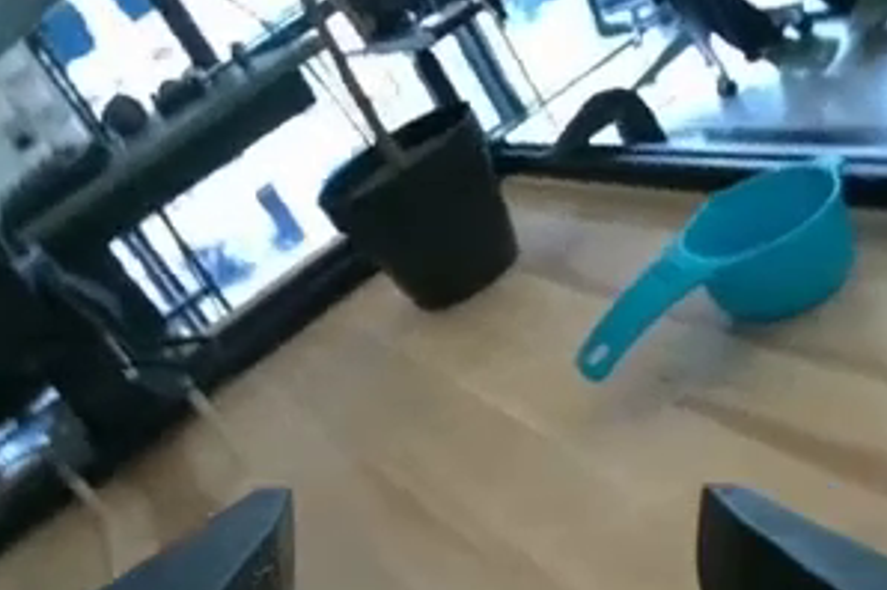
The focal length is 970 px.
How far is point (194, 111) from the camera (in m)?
1.191
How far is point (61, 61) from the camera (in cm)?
264.3
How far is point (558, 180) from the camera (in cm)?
72.1
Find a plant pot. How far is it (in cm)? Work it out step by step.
Location: (421, 219)
Opposite edges: (398, 164), (480, 291)
Size in the image = √((480 - 398)² + (291 - 164)²) = 151 px
True size ≈ 9.9 cm
Distance from the camera = focal length · true size / size in the image = 970 · 9.9 / 151 = 63.6 cm
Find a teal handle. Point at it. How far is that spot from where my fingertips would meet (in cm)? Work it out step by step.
Where the fingertips would meet: at (508, 526), depth ≈ 10.9 cm
Teal handle: at (668, 281), depth ≈ 41.4 cm
Forward = object depth - fingertip depth = 41.4 - 10.9 = 30.5 cm
Right of the fingertips ≈ 9.8 cm
Down from the fingertips ≈ -5.3 cm
Distance = √(forward² + right² + down²) = √(30.5² + 9.8² + (-5.3)²) = 32.5 cm
